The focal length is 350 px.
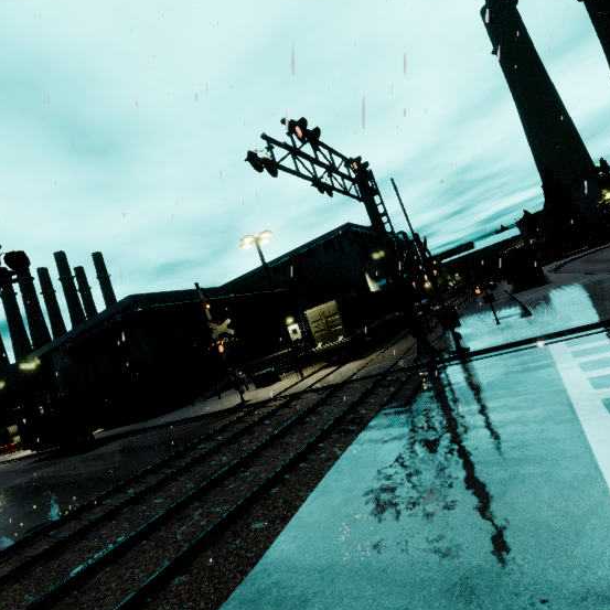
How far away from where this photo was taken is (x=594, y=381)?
7.96m

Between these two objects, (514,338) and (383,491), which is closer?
(383,491)

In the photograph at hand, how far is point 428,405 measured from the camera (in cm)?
1007

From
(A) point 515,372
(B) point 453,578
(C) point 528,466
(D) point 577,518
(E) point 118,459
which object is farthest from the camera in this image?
(E) point 118,459

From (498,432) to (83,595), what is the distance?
26.1ft

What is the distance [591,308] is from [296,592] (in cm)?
1553

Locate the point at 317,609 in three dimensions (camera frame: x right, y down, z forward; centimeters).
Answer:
(13, 356, 415)

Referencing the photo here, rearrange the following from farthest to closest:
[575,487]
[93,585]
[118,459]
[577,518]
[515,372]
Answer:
[118,459], [515,372], [93,585], [575,487], [577,518]

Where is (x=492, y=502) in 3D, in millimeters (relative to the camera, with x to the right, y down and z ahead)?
(2616, 2767, 5020)

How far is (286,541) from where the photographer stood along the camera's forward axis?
574cm

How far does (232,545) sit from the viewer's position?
5937 mm

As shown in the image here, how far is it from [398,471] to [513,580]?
315 cm

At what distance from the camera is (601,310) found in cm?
1334

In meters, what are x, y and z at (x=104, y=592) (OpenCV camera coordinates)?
(-3.30, 4.73, 5.75)

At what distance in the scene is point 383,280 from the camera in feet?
194

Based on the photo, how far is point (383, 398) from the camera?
480 inches

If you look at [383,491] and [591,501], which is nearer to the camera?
[591,501]

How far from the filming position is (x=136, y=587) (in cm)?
561

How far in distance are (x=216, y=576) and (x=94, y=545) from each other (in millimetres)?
4595

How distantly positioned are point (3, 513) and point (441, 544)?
718 inches

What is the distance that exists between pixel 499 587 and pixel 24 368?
282 feet

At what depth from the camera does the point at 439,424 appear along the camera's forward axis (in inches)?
333

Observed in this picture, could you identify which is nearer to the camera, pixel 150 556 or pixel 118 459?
pixel 150 556
